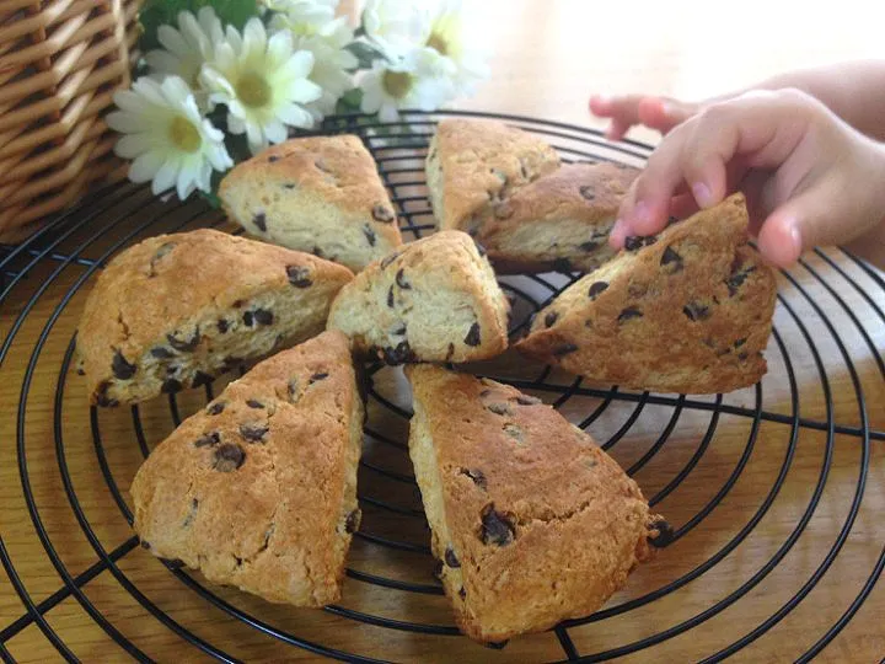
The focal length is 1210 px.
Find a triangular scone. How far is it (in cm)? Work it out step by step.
Location: (521, 505)
Opposite edges: (416, 365), (595, 609)
Size in the image = √((595 − 416)² + (609 − 365)²) = 303 px
Physical size ≈ 7.7 cm
Depth = focal length × physical size / size in the image = 1210 × 7.7 / 303 = 30.7 cm
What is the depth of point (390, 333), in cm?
35.1
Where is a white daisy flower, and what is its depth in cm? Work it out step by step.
Location: (261, 84)
Opposite edges: (231, 26), (285, 138)
Size in the image = √((285 − 231)² + (138 − 26)²) = 124 px
Physical size ≈ 4.2 cm
Depth = focal length × physical size / size in the image = 1210 × 4.2 / 124 = 41.0 cm
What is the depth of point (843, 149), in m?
0.362
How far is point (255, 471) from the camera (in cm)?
31.1
